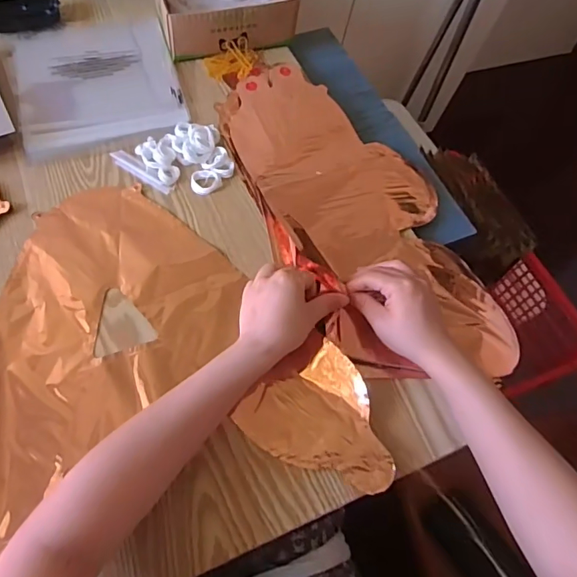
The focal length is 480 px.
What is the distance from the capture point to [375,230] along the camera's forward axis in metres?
0.548

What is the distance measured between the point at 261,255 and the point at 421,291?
0.556 feet

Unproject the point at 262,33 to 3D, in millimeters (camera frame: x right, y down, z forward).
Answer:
(-36, -356, 638)

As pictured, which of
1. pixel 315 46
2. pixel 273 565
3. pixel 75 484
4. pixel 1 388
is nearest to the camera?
pixel 75 484

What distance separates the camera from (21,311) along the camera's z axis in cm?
46.2

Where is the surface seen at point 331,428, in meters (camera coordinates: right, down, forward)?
(0.037, 0.125, 0.456)

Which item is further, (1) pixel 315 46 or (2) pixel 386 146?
(1) pixel 315 46

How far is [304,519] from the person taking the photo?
42.7 centimetres

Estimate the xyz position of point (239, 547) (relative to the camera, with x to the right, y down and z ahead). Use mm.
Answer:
(-43, 213, 415)

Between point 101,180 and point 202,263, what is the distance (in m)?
0.166

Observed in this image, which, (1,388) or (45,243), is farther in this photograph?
(45,243)

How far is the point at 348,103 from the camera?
25.94 inches

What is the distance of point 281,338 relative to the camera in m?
0.426

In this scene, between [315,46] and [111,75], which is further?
[315,46]

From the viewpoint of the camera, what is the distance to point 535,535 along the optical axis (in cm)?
41.9

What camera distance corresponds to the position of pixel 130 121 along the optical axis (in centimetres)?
58.2

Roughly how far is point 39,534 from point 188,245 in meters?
0.299

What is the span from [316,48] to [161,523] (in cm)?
65.2

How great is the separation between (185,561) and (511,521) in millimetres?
270

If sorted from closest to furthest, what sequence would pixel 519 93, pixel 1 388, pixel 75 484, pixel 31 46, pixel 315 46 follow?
pixel 75 484, pixel 1 388, pixel 31 46, pixel 315 46, pixel 519 93

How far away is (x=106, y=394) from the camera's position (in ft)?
1.453

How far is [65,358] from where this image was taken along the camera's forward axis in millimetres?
451

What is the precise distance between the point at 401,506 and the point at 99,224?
64.6 cm
